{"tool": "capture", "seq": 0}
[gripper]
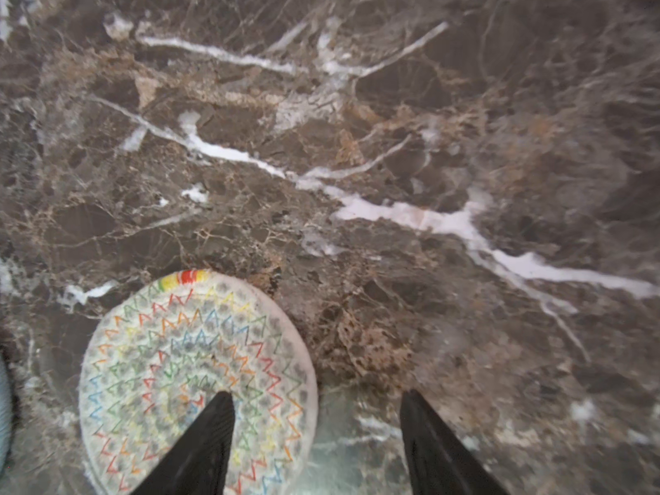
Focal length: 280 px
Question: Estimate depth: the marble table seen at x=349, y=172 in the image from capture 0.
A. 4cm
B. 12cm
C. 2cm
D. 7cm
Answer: B

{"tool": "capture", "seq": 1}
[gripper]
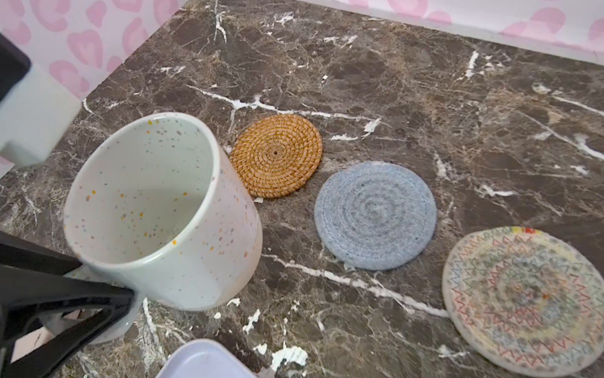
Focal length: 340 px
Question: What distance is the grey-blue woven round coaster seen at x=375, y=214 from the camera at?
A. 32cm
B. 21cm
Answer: A

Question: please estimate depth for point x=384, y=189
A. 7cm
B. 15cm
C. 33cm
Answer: C

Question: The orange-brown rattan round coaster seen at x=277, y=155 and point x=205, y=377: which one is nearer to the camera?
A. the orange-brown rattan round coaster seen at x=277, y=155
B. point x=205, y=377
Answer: B

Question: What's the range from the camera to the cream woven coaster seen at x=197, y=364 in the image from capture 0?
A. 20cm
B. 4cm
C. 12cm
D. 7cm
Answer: C

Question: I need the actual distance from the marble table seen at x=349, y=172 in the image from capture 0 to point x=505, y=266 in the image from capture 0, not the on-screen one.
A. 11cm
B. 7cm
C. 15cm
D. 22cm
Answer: B

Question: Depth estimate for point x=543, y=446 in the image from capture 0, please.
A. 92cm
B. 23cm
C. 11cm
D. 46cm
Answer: C

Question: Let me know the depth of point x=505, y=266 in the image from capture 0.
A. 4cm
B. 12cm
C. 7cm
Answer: B

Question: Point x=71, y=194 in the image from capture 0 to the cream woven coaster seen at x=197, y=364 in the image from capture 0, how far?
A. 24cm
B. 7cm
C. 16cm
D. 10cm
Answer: D

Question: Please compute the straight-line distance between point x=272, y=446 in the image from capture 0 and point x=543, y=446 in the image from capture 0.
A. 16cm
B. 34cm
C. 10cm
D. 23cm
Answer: C

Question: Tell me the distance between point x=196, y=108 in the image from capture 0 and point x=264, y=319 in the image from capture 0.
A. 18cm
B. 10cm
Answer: B

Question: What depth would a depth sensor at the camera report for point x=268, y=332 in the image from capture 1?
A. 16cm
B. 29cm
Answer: B

